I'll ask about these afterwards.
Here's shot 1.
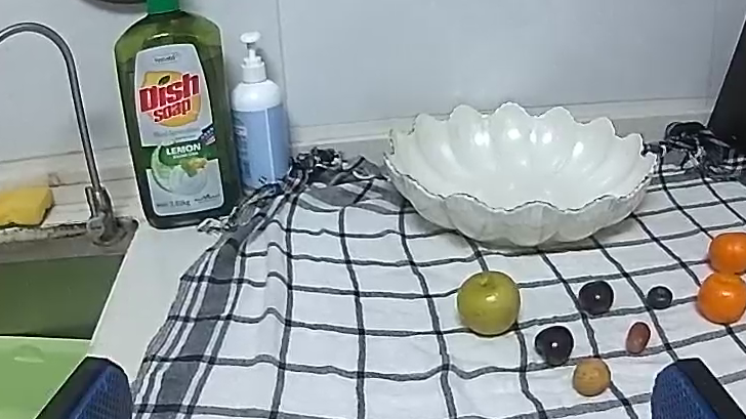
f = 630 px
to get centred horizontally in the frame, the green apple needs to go left.
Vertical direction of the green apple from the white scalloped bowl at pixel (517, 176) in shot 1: down
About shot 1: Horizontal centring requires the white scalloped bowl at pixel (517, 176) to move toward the left.
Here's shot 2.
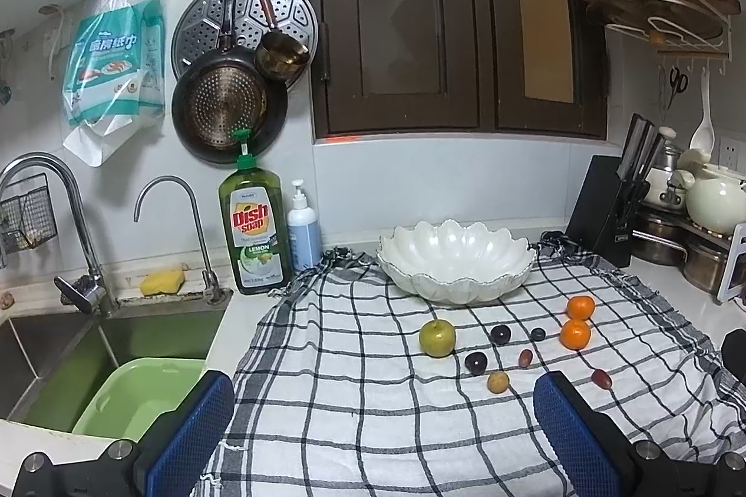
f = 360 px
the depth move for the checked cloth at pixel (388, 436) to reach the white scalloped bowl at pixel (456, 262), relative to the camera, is farther
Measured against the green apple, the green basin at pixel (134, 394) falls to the left in the image.
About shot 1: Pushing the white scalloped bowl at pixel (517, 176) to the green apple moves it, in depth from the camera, closer
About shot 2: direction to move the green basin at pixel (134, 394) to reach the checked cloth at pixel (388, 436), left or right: right
